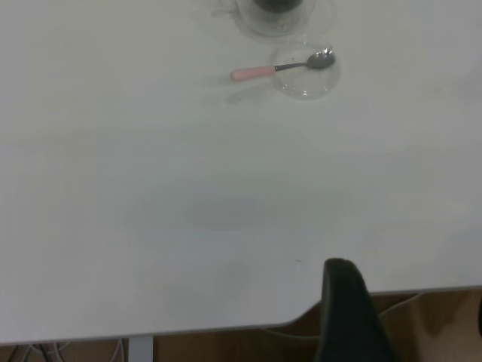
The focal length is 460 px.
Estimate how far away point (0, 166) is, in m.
0.514
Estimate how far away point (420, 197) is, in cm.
51.7
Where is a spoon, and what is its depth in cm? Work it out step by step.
Position in the image: (321, 59)
Opposite edges: (234, 80), (333, 56)
Apparent size = √((333 - 234)² + (80 - 56)²) = 102 px
Physical size ≈ 13.2 cm
Distance from the camera = focal length · physical size / apparent size = 460 · 13.2 / 102 = 59.5 cm
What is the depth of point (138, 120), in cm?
54.7
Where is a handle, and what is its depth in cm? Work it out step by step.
Position in the image: (239, 75)
Opposite edges: (230, 76), (275, 70)
Apparent size = √((275 - 230)² + (76 - 70)²) = 45 px
Physical size ≈ 5.7 cm
Distance from the camera = focal length · physical size / apparent size = 460 · 5.7 / 45 = 58.3 cm
